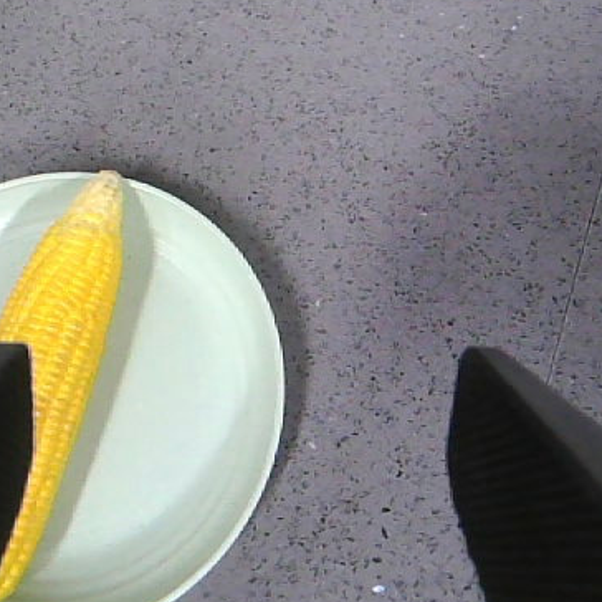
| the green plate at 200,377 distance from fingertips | 0.250 metres |
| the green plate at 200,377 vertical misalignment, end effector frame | down by 0.133 metres |
